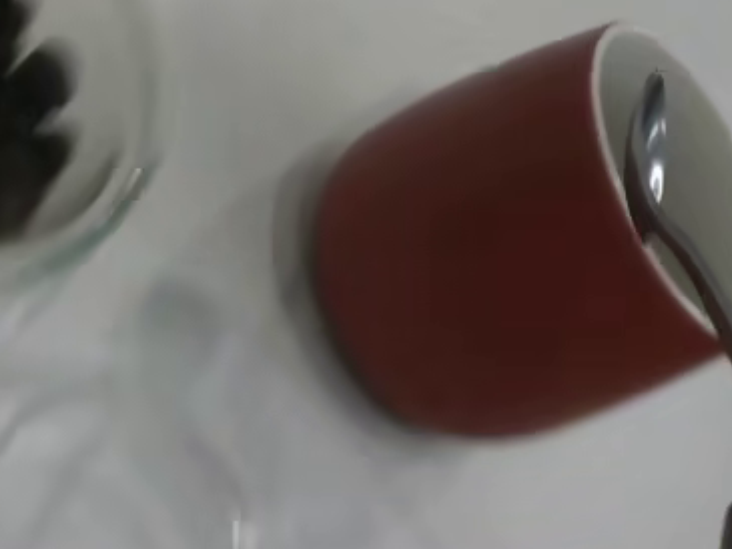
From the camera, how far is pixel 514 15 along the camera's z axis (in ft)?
1.466

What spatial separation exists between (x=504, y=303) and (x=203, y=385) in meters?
0.068

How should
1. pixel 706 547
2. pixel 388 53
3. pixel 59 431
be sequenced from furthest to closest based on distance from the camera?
1. pixel 706 547
2. pixel 388 53
3. pixel 59 431

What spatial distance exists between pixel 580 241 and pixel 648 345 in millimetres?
28

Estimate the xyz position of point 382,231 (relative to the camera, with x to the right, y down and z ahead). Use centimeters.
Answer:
(0.4, -1.0, 28.4)

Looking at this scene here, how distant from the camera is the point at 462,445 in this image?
0.333m

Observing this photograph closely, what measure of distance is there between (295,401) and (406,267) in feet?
0.138

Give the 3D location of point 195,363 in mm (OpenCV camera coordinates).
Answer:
(-37, 20, 269)

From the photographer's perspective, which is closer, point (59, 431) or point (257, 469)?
point (59, 431)

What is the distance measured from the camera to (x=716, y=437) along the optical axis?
1.493 feet

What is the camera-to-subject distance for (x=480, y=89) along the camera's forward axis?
0.281 metres

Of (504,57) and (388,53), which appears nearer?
(388,53)

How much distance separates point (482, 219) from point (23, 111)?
12.3 centimetres

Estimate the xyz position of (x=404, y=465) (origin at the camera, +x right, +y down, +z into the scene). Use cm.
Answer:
(1.0, 4.9, 31.2)

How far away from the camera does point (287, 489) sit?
0.912ft

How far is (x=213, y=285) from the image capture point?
28.2cm

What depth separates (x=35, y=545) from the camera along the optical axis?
8.84 inches

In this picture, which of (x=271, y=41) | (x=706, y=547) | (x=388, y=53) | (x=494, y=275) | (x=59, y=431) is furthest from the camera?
(x=706, y=547)

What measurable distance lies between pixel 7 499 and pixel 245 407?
66 mm

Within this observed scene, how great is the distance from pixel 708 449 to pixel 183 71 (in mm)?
251

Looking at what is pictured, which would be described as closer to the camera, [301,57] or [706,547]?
[301,57]

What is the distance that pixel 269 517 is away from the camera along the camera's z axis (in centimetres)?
27.1

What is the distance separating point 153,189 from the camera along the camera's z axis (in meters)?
0.279
